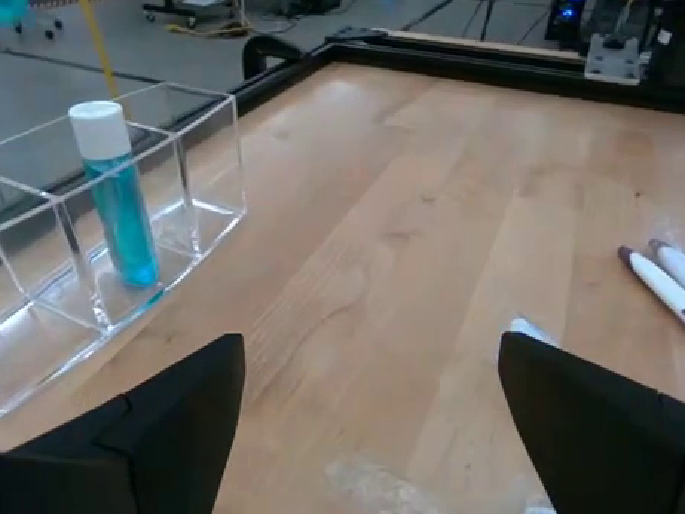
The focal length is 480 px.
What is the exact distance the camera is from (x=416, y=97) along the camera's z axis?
497 millimetres

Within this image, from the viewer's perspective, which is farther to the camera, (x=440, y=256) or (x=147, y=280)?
(x=440, y=256)

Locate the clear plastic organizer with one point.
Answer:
(26, 275)

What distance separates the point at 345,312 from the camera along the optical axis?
0.248 m

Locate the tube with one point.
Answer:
[116, 189]

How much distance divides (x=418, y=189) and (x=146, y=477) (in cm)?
30.9

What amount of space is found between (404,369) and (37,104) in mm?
3154

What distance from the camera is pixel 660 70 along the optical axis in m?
0.477

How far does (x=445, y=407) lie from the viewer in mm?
205

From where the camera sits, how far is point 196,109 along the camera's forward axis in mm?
412

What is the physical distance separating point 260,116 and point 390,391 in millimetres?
320

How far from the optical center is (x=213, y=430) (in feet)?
0.276

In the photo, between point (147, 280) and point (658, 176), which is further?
point (658, 176)

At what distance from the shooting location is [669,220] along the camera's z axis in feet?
1.060

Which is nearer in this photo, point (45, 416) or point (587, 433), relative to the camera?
point (587, 433)

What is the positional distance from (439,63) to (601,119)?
181mm

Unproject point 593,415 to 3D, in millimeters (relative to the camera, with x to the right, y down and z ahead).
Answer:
(39, 25, 75)

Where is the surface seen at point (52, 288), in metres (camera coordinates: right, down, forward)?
(-0.157, 0.017, 0.253)

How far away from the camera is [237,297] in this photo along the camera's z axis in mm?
255
